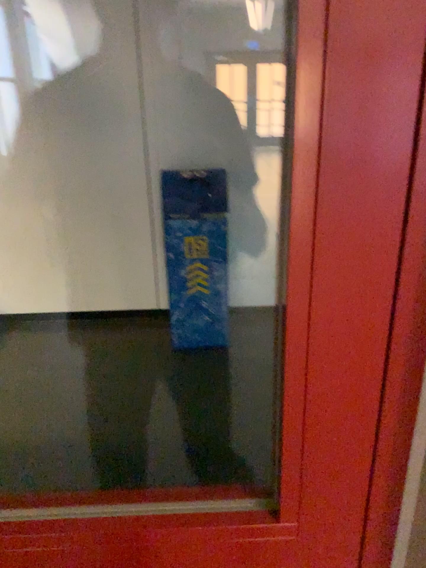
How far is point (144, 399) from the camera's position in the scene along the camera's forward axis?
2.51 m

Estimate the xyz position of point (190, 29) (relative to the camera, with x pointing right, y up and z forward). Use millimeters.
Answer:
(-123, 1437, 2719)

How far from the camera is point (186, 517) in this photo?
0.51 meters

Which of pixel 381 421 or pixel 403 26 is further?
pixel 381 421

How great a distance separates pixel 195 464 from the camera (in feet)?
6.77

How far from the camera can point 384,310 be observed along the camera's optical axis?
1.35 feet

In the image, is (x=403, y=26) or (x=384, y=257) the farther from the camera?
(x=384, y=257)

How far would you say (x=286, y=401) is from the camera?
446 millimetres

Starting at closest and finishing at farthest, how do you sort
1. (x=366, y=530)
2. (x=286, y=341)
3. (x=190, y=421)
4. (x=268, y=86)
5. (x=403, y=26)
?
(x=403, y=26) < (x=286, y=341) < (x=366, y=530) < (x=190, y=421) < (x=268, y=86)

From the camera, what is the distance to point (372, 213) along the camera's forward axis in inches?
14.8

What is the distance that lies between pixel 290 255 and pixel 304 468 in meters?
0.23

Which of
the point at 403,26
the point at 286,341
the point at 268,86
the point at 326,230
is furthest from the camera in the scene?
the point at 268,86

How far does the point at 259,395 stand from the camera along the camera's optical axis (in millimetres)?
2533

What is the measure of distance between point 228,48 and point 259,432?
2.16 m

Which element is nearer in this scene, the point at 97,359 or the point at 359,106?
the point at 359,106

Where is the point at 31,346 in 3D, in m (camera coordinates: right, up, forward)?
(-1.18, -0.45, 3.07)

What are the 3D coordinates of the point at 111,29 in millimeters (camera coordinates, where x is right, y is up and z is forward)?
(-560, 1380, 2611)

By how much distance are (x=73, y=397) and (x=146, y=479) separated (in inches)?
30.1

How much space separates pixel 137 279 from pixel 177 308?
121mm

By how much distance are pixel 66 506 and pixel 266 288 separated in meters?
2.81

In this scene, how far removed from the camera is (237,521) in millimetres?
503

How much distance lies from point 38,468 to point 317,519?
6.11 ft

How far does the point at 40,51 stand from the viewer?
9.02ft
